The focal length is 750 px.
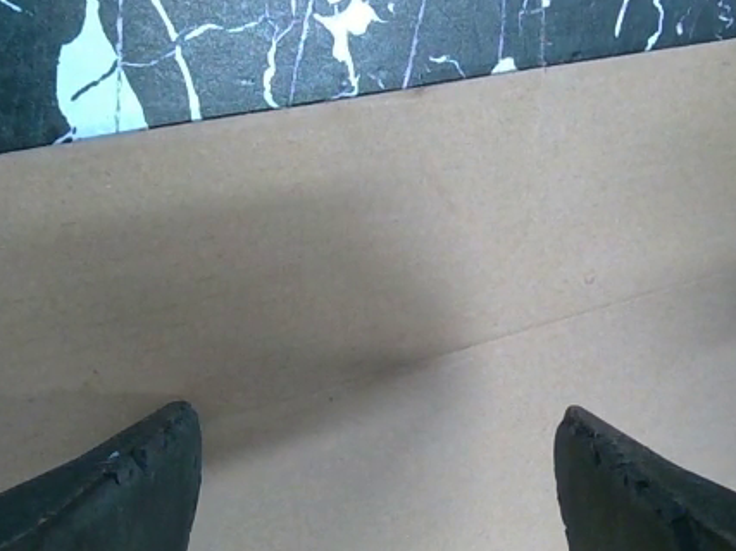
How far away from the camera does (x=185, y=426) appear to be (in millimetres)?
138

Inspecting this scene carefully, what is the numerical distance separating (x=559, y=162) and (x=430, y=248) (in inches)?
1.41

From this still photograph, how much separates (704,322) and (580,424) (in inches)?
3.46

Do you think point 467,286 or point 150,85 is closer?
point 150,85

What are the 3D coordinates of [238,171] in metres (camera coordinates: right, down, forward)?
(-0.024, -0.019, 0.140)

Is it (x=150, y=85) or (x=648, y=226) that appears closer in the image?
(x=150, y=85)

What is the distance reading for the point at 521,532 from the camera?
19.5cm

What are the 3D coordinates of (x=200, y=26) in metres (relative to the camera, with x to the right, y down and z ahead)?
(-0.029, -0.043, 0.132)

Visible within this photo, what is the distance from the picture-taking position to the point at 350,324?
6.21 inches

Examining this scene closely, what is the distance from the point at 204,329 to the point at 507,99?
0.078m

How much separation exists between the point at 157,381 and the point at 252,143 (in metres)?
0.049

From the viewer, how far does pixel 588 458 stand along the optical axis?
0.121 meters

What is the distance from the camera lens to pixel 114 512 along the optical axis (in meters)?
0.101

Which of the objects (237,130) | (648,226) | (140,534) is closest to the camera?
(140,534)

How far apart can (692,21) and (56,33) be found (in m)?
0.134

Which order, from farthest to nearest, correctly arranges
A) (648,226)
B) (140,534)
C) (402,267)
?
(648,226)
(402,267)
(140,534)

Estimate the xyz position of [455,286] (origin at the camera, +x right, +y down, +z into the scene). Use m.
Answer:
(0.020, 0.003, 0.165)

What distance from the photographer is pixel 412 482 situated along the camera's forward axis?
0.176 meters

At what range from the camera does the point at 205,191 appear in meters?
0.139

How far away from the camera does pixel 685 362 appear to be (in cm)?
20.1

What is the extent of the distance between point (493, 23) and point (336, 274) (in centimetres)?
6.0

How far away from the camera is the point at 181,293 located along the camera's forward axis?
0.142 meters

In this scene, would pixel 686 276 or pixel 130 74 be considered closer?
pixel 130 74
